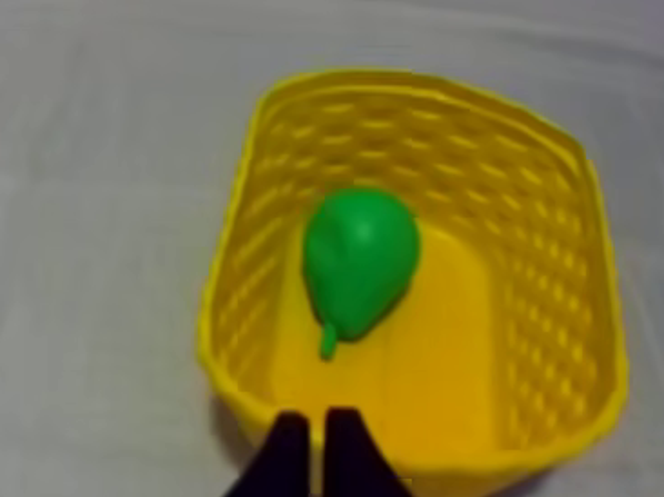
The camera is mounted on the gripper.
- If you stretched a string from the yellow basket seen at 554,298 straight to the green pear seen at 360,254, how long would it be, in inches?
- About 4.1 inches, straight-line.
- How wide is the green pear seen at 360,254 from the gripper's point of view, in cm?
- About 5.9 centimetres, judging by the image.
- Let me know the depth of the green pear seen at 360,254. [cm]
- I'd estimate 35.3 centimetres.
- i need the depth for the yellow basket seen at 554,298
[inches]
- Roughly 14.1 inches.
